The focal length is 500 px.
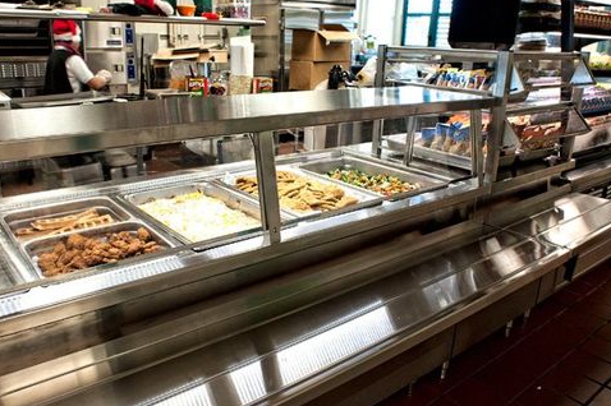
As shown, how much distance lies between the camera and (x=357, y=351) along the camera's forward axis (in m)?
1.65

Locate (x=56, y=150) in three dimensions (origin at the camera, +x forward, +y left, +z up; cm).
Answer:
(118, 60, 13)

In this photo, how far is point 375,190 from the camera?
239cm

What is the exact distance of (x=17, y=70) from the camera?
4.29 m

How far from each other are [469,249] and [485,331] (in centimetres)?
39

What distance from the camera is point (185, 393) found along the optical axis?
142 cm

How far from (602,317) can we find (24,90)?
4816mm

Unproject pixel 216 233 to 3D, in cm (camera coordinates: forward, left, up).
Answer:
(182, 33, -11)

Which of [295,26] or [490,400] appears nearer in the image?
[490,400]

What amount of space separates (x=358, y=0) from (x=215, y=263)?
8612mm

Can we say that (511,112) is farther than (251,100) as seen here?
Yes

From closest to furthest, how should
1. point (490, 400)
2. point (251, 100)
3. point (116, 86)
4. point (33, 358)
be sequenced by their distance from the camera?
point (33, 358), point (251, 100), point (490, 400), point (116, 86)

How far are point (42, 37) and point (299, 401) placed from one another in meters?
4.16

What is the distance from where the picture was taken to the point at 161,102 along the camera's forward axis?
1.75 metres

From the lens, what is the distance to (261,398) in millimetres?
1419

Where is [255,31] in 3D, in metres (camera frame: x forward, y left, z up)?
(6.40, 0.65, 2.22)

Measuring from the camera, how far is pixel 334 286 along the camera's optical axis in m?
1.99

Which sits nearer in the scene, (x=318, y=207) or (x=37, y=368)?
(x=37, y=368)

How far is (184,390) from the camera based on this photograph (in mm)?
1433

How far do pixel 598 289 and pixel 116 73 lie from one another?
5.10 m

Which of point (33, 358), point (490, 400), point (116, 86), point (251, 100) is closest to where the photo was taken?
point (33, 358)

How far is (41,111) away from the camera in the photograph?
1.46m

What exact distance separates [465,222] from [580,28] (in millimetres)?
2016
